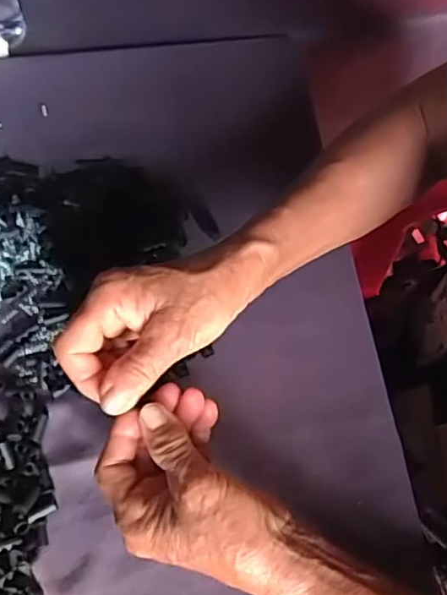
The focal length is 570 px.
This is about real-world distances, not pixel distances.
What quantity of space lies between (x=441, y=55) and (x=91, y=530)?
0.577 meters

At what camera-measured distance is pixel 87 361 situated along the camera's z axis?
1.046ft

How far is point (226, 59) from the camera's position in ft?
1.833

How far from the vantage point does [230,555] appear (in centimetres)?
26.8

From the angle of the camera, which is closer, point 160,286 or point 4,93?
point 160,286

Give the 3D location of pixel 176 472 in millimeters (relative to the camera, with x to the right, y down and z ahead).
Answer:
(-23, 90, 286)

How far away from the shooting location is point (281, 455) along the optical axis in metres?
0.365

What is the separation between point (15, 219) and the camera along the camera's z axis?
452mm

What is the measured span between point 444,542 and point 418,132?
11.35 inches

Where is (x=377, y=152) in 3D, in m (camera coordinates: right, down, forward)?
(0.105, -0.096, 0.380)

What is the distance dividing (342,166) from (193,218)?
0.132 metres

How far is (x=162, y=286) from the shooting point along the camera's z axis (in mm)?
313

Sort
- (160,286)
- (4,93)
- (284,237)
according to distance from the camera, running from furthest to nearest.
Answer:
1. (4,93)
2. (284,237)
3. (160,286)

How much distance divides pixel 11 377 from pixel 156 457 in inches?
6.06

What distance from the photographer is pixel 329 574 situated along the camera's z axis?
277 millimetres

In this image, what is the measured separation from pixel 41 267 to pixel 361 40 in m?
0.390

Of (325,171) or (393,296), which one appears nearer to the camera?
(325,171)

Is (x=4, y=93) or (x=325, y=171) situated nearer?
(x=325, y=171)

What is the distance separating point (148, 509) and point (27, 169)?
1.029 feet

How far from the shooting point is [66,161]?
49.2 centimetres

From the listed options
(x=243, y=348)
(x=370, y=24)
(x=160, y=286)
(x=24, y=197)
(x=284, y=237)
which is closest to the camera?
(x=160, y=286)

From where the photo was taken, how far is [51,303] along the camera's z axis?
0.417 m

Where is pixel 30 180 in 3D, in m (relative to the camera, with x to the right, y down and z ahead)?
(-0.151, -0.092, 0.480)
